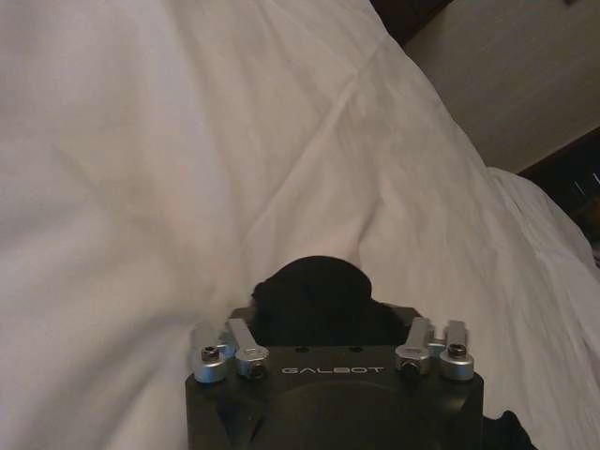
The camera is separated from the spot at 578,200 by two thousand seven hundred eighty-four millimetres.
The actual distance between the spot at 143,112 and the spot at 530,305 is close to six hundred twenty-three millimetres.
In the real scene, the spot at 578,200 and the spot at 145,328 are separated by three thousand four hundred twenty-nine millimetres, point to point.
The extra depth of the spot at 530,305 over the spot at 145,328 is four hundred forty-seven millimetres.
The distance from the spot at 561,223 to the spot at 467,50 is two thousand one hundred sixteen millimetres.
